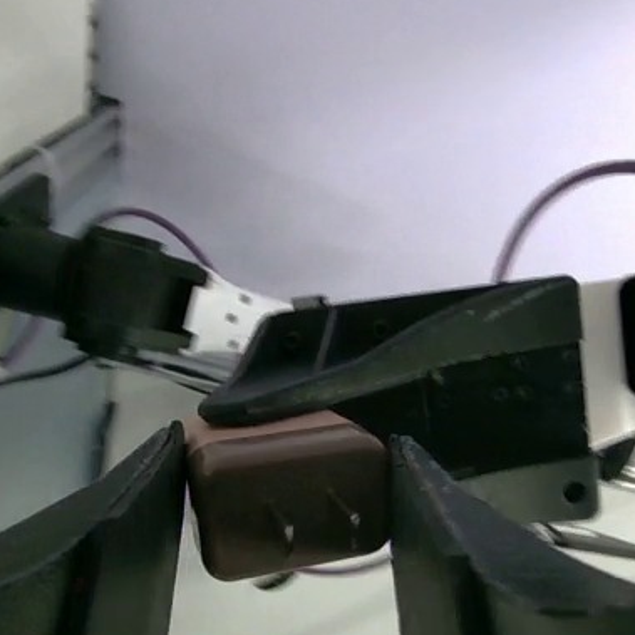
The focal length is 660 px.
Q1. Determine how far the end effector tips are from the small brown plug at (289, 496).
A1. 2.3 centimeters

